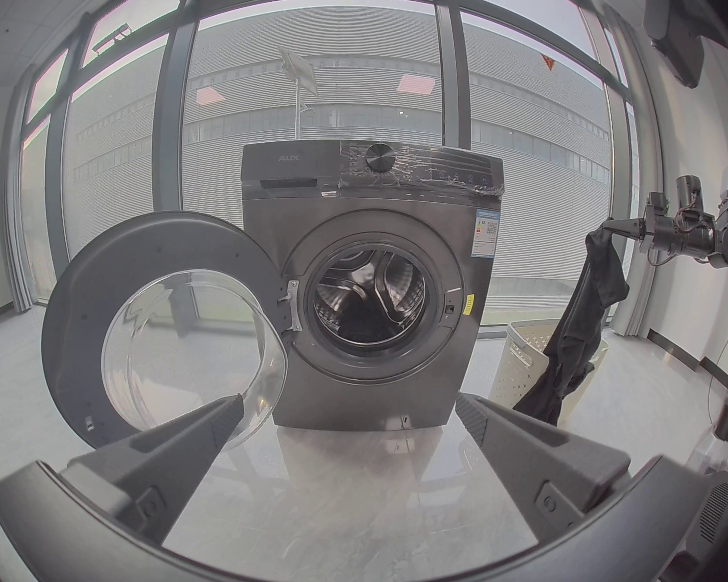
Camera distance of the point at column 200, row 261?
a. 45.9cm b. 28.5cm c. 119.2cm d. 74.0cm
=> b
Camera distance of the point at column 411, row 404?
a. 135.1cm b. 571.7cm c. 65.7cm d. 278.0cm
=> c
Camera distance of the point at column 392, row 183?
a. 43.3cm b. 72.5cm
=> a
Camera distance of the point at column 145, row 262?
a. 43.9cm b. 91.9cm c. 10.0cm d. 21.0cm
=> d
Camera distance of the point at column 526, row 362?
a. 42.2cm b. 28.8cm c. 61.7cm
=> c
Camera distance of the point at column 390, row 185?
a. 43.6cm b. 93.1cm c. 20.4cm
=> a
